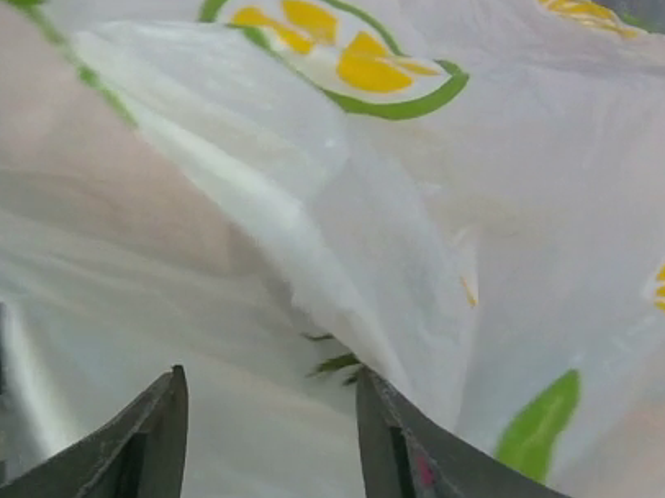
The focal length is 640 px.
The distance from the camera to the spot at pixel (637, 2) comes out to 14.3 inches.
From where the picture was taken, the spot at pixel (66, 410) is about 13.0 inches away.
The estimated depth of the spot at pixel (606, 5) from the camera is 14.3 inches.
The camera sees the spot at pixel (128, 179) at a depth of 13.6 inches.
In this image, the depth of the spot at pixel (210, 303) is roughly 13.6 inches.
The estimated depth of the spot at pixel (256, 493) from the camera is 12.8 inches.
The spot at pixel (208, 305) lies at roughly 13.6 inches from the camera.
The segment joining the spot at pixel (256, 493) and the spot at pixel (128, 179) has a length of 7.2 inches.
